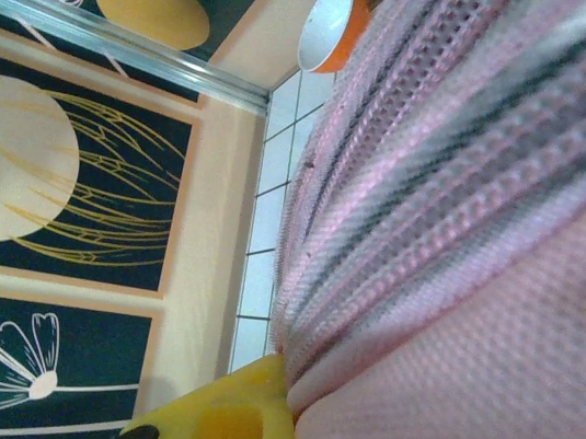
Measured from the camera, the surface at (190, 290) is 29.1 inches away.
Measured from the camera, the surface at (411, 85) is 2.7 inches away.
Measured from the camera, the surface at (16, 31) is 26.1 inches away.
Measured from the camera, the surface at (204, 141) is 31.4 inches away.
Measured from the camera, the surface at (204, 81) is 31.4 inches away.
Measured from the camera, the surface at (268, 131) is 29.6 inches away.
